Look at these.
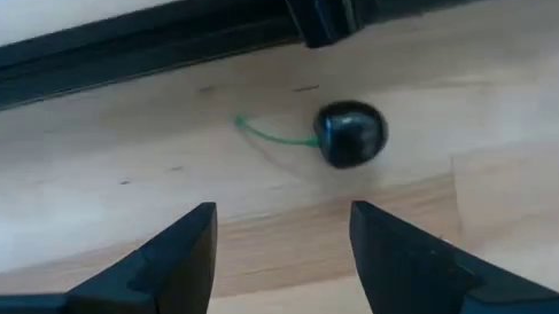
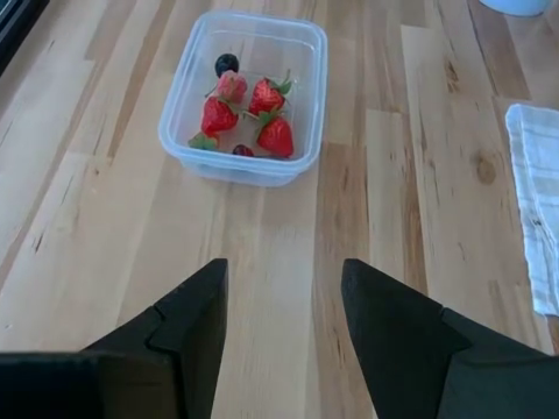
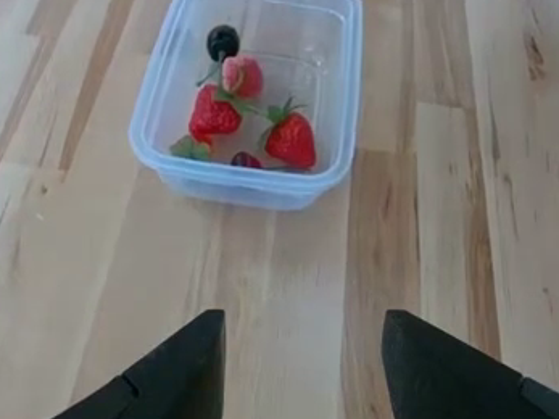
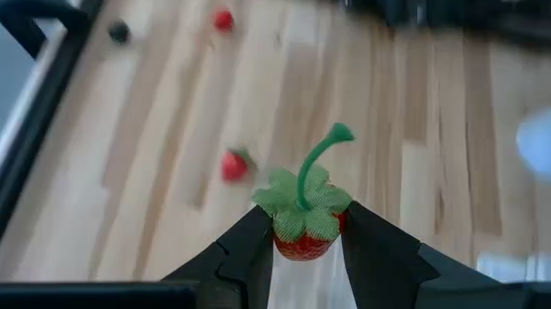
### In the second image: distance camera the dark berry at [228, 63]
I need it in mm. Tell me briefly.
356 millimetres.

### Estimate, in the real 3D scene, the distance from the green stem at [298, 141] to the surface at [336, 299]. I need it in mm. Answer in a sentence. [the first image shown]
They're about 69 millimetres apart.

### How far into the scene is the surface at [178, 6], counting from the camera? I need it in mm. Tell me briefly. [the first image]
Around 119 millimetres.

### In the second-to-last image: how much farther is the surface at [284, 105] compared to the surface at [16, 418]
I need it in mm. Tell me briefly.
116 millimetres.

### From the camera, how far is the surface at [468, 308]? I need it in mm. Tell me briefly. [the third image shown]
Estimated at 292 millimetres.

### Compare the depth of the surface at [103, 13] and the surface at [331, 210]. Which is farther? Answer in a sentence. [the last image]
The surface at [103, 13] lies farther out.

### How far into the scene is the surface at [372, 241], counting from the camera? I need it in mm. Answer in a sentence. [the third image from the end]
Its depth is about 303 millimetres.

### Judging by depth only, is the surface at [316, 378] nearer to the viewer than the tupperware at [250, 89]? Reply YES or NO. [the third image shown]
YES

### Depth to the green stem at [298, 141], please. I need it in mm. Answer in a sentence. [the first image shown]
Its depth is about 148 millimetres.

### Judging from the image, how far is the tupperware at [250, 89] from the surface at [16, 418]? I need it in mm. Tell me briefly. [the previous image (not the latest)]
Somewhere around 233 millimetres.

